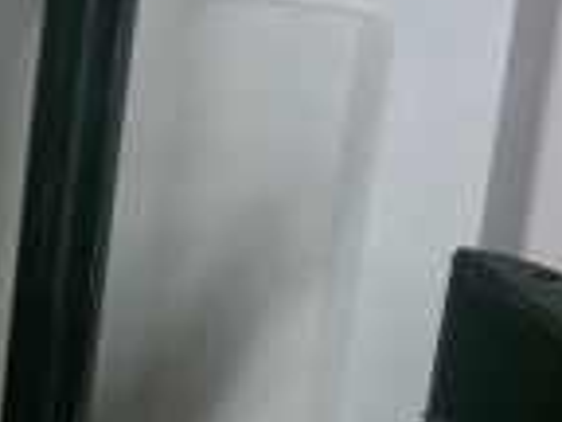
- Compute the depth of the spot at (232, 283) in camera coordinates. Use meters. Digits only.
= 0.15
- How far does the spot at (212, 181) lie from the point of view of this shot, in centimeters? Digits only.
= 15
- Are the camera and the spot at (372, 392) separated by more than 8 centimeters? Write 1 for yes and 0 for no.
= 1
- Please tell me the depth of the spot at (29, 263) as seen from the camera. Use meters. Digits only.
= 0.10
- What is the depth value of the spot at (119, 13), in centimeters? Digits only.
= 10
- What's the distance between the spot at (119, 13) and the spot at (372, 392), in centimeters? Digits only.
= 8
